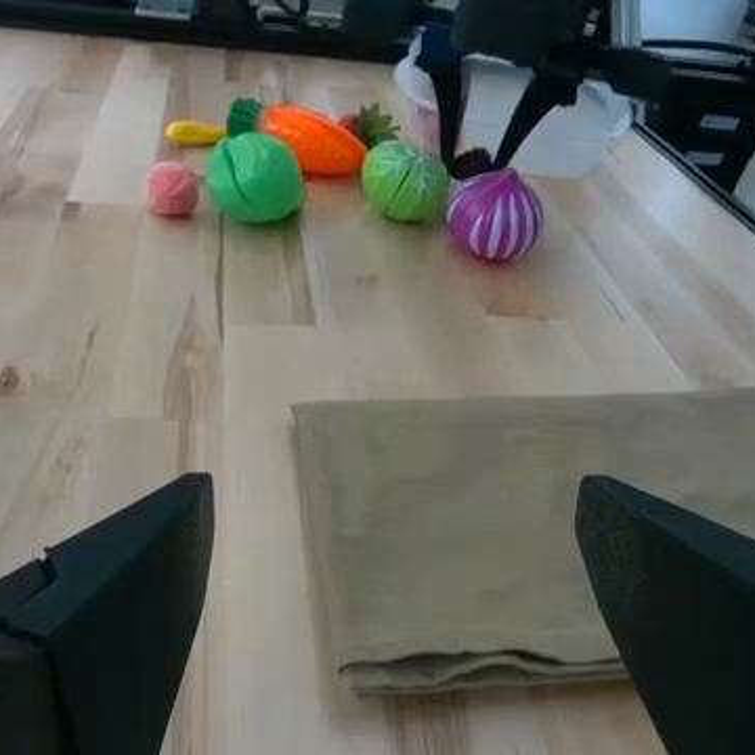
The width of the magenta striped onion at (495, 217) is 51 mm.
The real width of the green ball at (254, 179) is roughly 48 mm.
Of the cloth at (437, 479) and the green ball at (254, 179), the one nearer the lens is the cloth.
